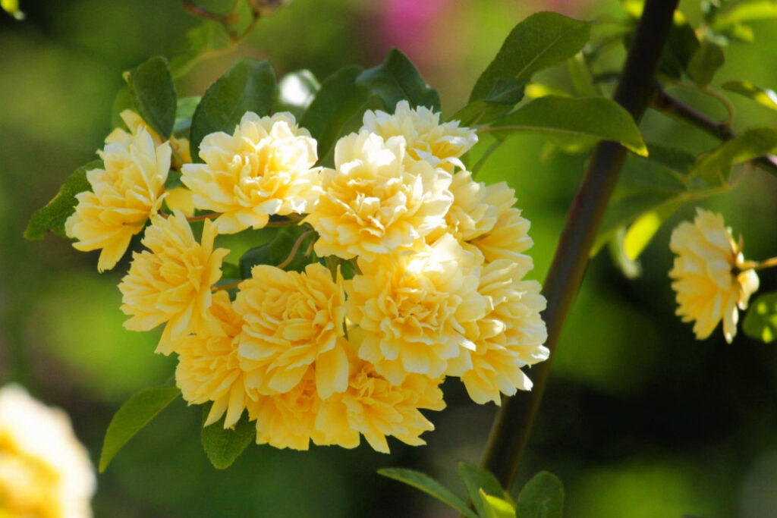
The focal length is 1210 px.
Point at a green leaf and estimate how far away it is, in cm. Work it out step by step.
Position in the image: (574, 122)
Edge pixels: (495, 122), (638, 128)
Size in the image = sqrt((638 - 495)^2 + (128 - 122)^2) = 143 px
Real size ≈ 3.0 cm
Distance from the camera = focal length * real size / size in the image = 1210 * 3.0 / 143 = 25.4 cm
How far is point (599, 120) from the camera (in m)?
0.25
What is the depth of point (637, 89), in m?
0.27
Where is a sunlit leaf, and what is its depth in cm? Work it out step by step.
Position in the image: (533, 49)
Edge pixels: (470, 95), (589, 23)
Size in the image = sqrt((589 - 470)^2 + (95 - 23)^2) = 139 px
Real size ≈ 3.0 cm
Distance from the camera = focal length * real size / size in the image = 1210 * 3.0 / 139 = 26.1 cm
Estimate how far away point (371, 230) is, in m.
0.21
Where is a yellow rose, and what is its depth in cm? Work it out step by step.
Position in the image: (377, 199)
Edge pixels: (312, 224), (447, 173)
Size in the image = sqrt((447 - 312)^2 + (224 - 173)^2) = 144 px
Real size ≈ 2.5 cm
Distance from the camera = focal length * real size / size in the image = 1210 * 2.5 / 144 = 21.0 cm
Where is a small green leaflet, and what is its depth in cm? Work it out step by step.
Position in the image: (133, 419)
Edge pixels: (99, 472), (165, 387)
Size in the image = sqrt((165 - 99)^2 + (472 - 387)^2) = 108 px
Real size ≈ 2.2 cm
Distance from the camera = focal length * real size / size in the image = 1210 * 2.2 / 108 = 24.6 cm
